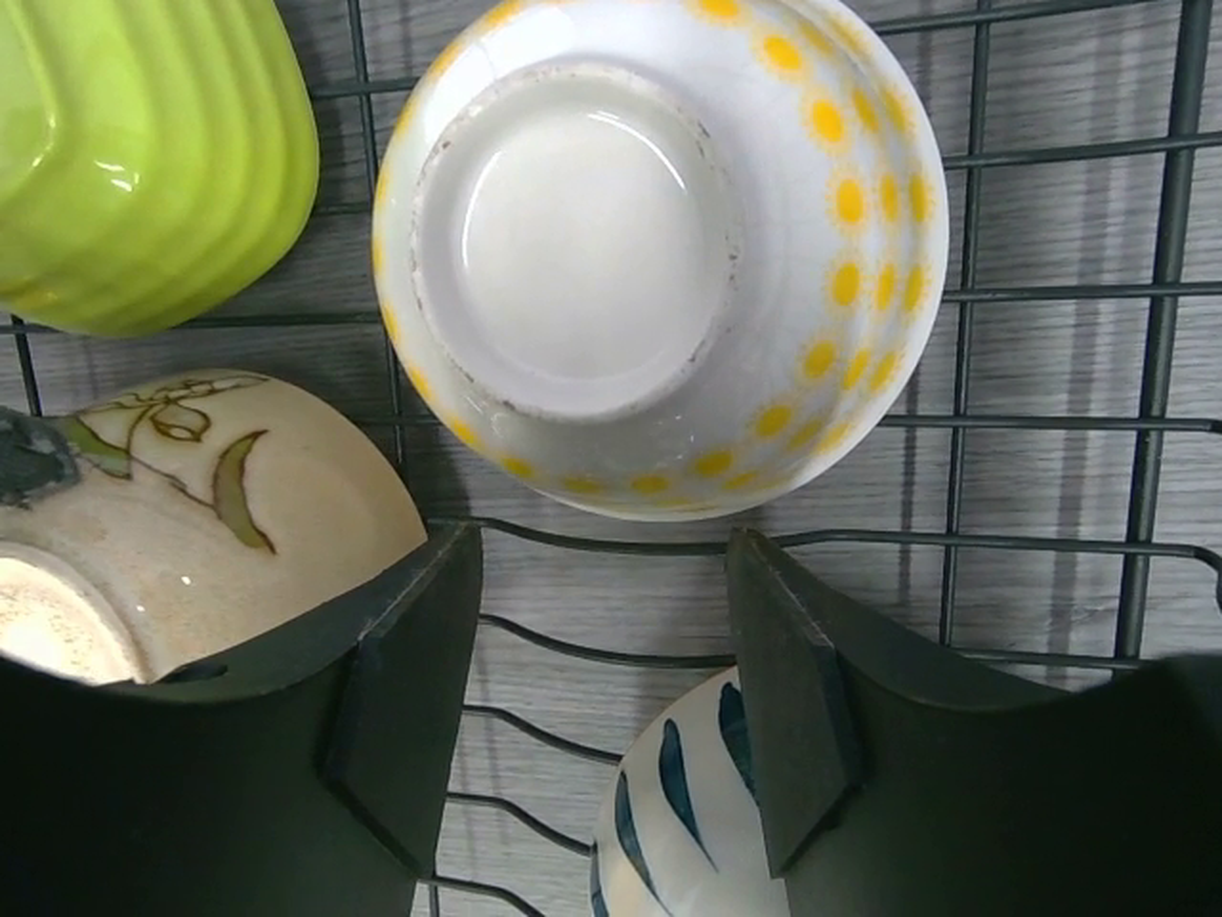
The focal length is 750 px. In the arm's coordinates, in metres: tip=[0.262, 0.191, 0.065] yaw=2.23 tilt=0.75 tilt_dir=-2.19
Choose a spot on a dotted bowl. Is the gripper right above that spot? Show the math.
Dotted bowl: pixel (650, 251)
Where the gripper would land: (655, 494)
Offset right in the image ≈ 0.014 m
Offset up in the image ≈ 0.055 m
Image right, in the arm's axes = (cos(yaw), sin(yaw)) = (cos(2.23), sin(2.23)) = (-0.612, 0.790)
Image up, in the arm's axes = (-sin(yaw), cos(yaw)) = (-0.790, -0.612)
Move = offset right × image right + offset up × image up = 0.014 × (-0.612, 0.790) + 0.055 × (-0.790, -0.612) = (-0.052, -0.023) m
Goal = tip + move = (0.262, 0.191) + (-0.052, -0.023) = (0.210, 0.168) m
Length of the move = √((-0.052)² + (-0.023)²) = 0.057 m
Lined up (within 0.02 m)? 0.057 ≥ 0.02, so no
